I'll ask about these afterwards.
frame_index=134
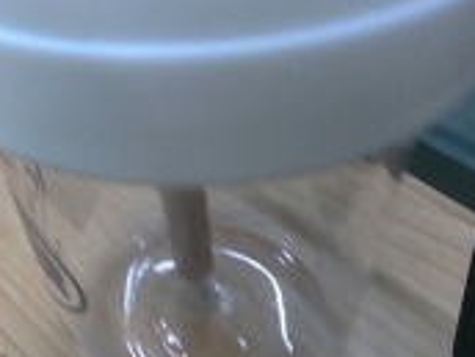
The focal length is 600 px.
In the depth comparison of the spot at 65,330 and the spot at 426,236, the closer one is the spot at 65,330.
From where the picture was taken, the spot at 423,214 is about 0.180m away.
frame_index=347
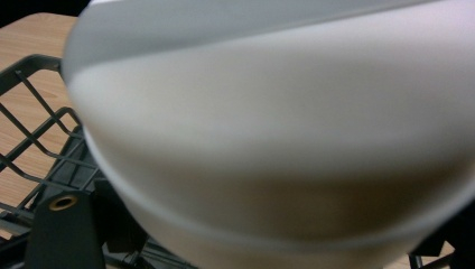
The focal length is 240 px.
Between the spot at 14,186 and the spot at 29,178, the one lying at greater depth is the spot at 14,186.
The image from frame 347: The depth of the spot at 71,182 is 0.176m.
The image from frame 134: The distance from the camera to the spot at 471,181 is 0.176m.
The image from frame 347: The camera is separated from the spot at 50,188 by 0.172m.
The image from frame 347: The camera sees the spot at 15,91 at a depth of 0.294m.
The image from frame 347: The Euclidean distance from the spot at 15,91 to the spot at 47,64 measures 0.207m.
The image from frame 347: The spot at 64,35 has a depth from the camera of 0.393m.
